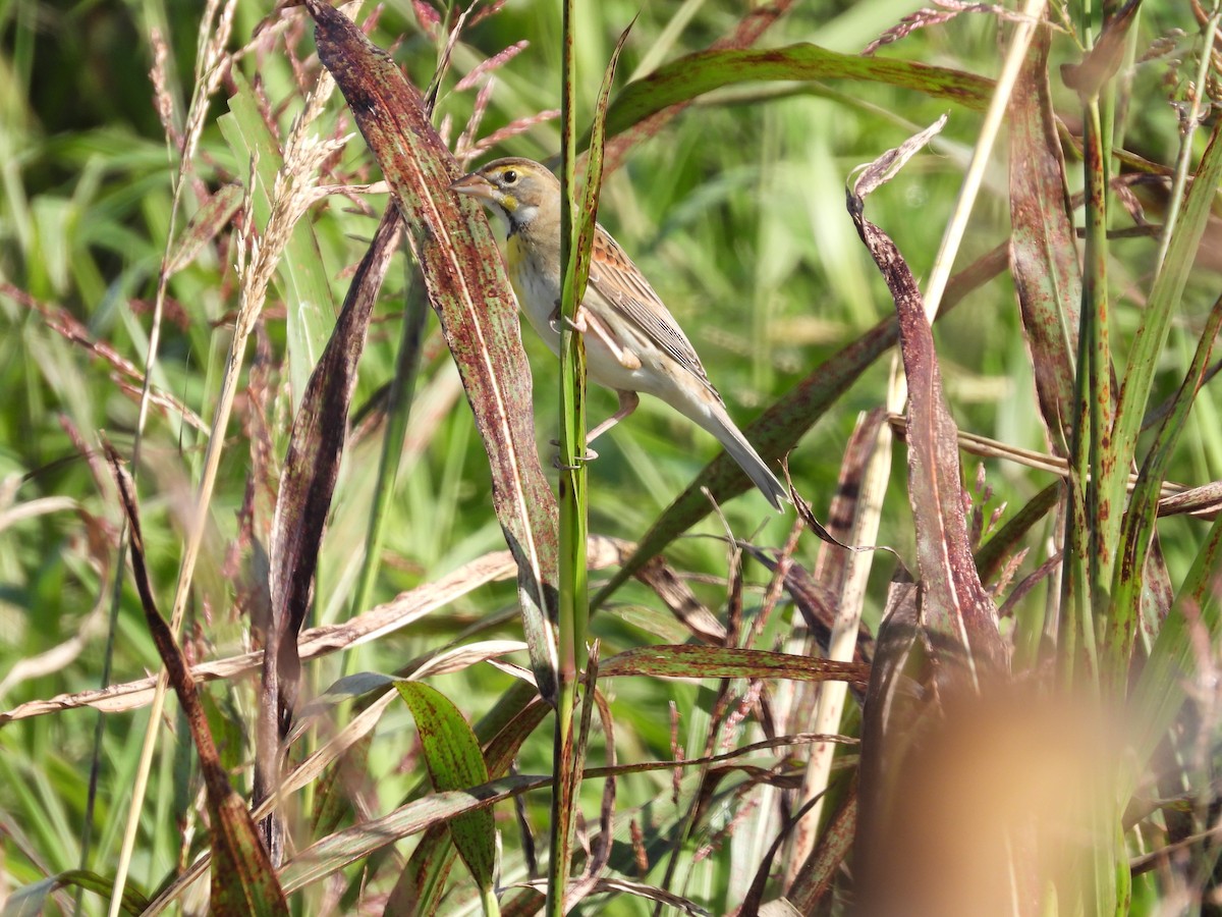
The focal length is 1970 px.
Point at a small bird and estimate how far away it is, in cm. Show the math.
Location: (606, 312)
Edges: (479, 170), (780, 507)
Apparent span = √((780 − 479)² + (507 − 170)²) = 452 px
Real span ≈ 14.0 cm
Depth = focal length × real span / apparent span = 1970 × 14.0 / 452 = 61.0 cm
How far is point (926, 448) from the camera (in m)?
0.404
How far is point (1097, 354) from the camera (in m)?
0.393
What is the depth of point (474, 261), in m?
0.398
